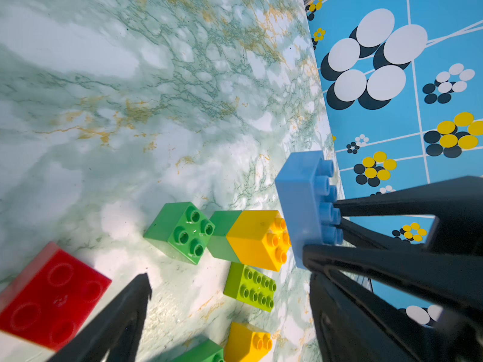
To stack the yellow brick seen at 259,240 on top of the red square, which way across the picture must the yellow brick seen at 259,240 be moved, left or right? left
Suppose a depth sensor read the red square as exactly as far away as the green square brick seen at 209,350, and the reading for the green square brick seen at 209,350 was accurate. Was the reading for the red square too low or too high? too high
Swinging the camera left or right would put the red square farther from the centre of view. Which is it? right
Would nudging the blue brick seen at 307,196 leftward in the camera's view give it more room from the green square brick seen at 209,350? no
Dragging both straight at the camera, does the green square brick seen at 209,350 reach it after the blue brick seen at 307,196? yes
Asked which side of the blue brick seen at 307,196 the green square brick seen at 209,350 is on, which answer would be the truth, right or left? left
